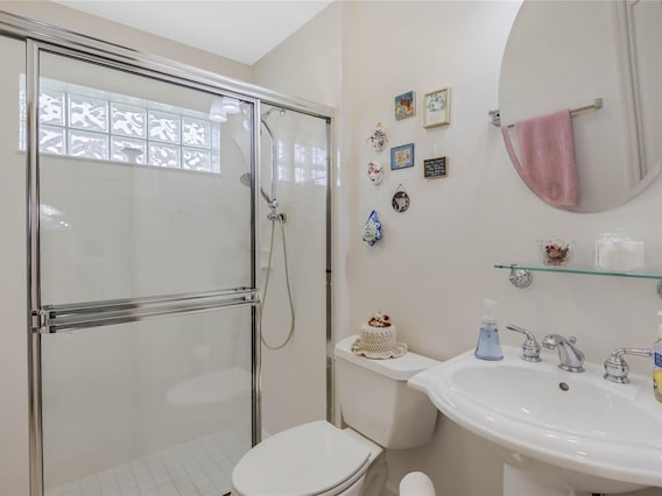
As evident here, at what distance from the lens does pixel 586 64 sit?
1.03 metres

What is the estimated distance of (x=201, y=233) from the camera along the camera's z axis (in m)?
1.62

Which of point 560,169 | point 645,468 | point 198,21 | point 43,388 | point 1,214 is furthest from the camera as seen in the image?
point 198,21

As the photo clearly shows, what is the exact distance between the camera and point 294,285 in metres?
1.95

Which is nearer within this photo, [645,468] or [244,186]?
[645,468]

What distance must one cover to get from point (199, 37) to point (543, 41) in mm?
1946

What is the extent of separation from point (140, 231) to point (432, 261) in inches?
48.7

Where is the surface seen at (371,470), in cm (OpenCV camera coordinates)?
(15, 84, 134)

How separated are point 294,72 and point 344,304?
4.65 feet

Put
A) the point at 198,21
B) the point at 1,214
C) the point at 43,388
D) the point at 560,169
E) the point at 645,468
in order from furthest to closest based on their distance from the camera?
1. the point at 198,21
2. the point at 1,214
3. the point at 43,388
4. the point at 560,169
5. the point at 645,468

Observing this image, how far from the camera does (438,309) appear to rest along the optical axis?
1398mm

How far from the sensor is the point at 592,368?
39.0 inches

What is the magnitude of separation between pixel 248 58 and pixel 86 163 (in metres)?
1.49

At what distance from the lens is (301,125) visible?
6.05 ft

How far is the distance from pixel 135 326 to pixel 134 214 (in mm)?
479

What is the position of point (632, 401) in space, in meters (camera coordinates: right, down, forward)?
(0.70, 0.36, 0.82)

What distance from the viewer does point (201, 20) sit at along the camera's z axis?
79.2 inches

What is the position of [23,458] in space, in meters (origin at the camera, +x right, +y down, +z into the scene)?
(-1.40, 0.96, 1.63)

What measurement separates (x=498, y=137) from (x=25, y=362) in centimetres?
225

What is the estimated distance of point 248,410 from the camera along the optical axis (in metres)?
1.74

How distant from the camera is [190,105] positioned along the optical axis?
5.04 feet

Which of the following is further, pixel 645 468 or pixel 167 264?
pixel 167 264
